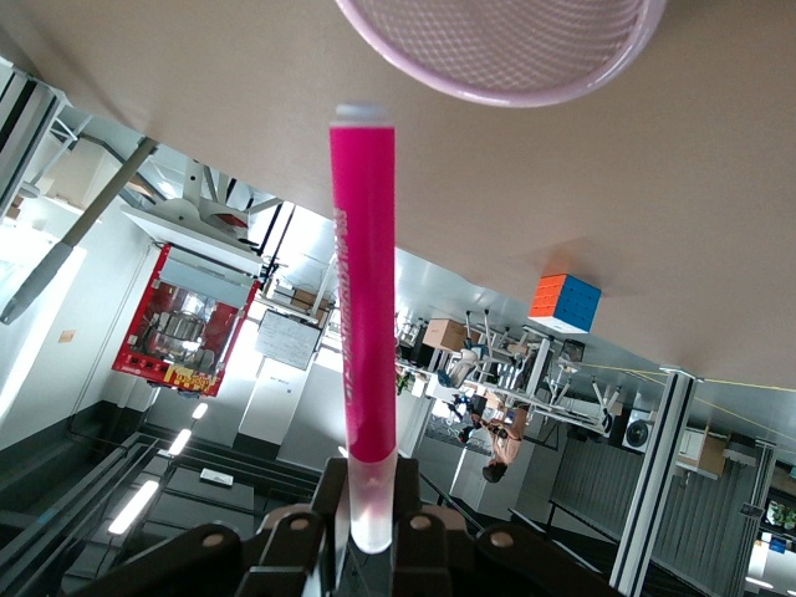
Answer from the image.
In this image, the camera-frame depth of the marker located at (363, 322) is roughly 11.7 centimeters.
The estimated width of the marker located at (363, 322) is 1.3 centimeters.
